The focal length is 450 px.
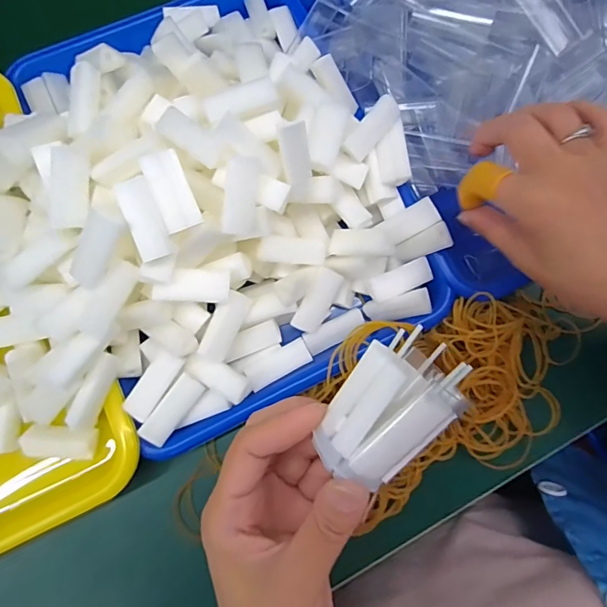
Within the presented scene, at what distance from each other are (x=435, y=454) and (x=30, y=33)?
5.532 feet

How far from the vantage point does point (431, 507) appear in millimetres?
396

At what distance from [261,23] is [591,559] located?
0.44m

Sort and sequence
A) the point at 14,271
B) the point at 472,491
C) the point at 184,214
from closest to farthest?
1. the point at 184,214
2. the point at 14,271
3. the point at 472,491

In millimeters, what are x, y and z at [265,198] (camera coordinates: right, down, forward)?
(-21, -64, 265)

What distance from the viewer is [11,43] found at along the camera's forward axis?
1.28 m

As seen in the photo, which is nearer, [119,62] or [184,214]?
[184,214]

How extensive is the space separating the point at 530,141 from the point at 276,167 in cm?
14.8

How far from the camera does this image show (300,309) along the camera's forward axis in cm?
31.3

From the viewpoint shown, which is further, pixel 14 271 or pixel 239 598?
pixel 14 271

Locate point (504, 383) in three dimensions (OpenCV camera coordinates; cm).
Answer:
(14.1, 5.3, 31.4)

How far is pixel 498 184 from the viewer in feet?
0.83

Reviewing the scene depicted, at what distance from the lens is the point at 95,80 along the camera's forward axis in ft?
0.95

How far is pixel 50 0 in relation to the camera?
4.536 ft

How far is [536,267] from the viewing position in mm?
263

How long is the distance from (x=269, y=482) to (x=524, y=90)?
0.973 ft

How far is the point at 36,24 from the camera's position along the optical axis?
1357mm

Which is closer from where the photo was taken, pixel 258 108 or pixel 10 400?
pixel 258 108

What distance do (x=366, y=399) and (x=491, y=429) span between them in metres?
0.17

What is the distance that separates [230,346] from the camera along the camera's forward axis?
1.007ft

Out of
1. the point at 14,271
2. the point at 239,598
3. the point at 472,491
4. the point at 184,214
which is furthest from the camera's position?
the point at 472,491

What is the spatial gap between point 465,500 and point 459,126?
306 mm

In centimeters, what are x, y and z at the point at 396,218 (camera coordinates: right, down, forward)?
(6.8, -6.3, 31.6)
